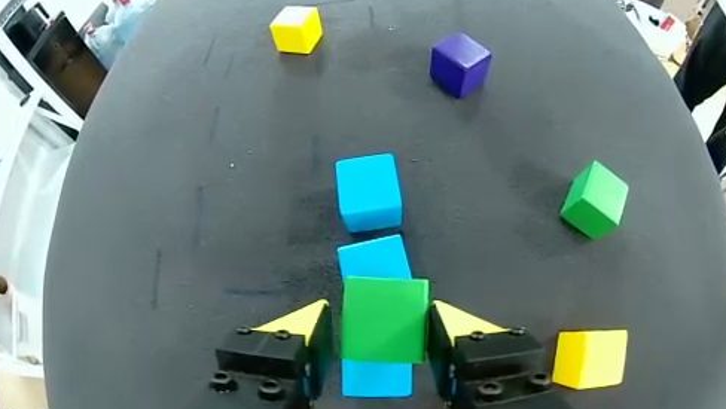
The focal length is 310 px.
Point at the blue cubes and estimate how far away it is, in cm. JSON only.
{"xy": [369, 191], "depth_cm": 15.3}
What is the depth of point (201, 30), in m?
0.28
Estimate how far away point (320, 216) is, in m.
0.18
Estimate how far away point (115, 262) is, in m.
0.17
